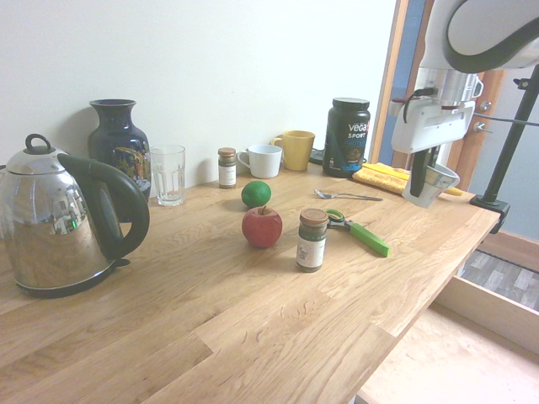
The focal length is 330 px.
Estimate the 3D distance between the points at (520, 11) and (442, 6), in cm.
15.8
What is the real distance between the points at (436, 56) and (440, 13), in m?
0.060
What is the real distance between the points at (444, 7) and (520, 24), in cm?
15.9
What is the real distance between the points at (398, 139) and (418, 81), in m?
0.108
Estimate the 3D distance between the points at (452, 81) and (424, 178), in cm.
17.4
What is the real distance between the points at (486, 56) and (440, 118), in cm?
17.0
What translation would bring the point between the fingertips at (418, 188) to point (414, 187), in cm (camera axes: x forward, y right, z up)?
-0.4, -0.8, 0.1
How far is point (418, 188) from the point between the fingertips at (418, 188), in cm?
1.1
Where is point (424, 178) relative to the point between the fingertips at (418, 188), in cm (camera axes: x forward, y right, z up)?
-2.4, 0.2, 1.8
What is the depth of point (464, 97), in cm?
51.8
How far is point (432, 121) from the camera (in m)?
0.538
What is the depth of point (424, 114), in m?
0.509
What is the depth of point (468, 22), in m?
0.382
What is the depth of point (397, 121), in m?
0.524
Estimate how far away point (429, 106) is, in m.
0.509
